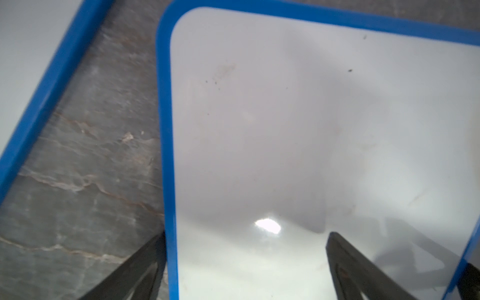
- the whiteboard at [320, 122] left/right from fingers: Right 4 centimeters
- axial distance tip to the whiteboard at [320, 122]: 2 centimeters
